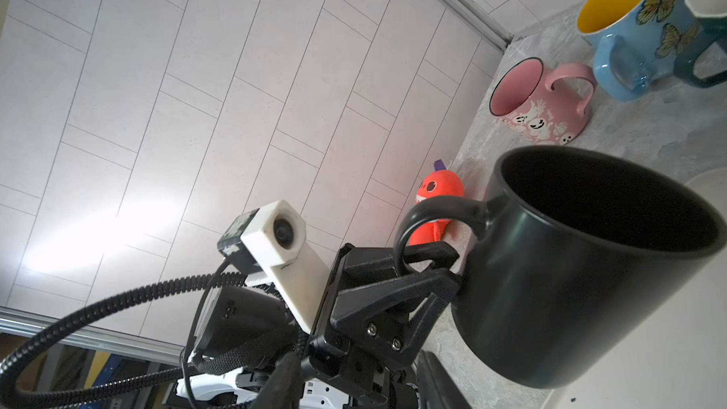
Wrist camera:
Query: A hand reaching in from which edge of the photo is more likely to knock the black mug @ (x=548, y=304), right or left?
Result: Right.
Query: Assuming they are the same real size, which would fill less of this camera's frame, the black mug @ (x=548, y=304) or the pink ceramic mug @ (x=543, y=109)?
Result: The pink ceramic mug.
Query: After mirroring the image top-to-bottom, which would appear higher, the pink ceramic mug @ (x=543, y=109) or the black mug @ (x=548, y=304)?
Result: The black mug.
Query: Which way, left or right, should the black mug @ (x=548, y=304) be pushed, as seen from the camera, to bring it to the middle of the picture?
Result: Left.
Query: To back off from the pink ceramic mug @ (x=543, y=109), should the gripper head left or right in the camera's view?
Result: Left.
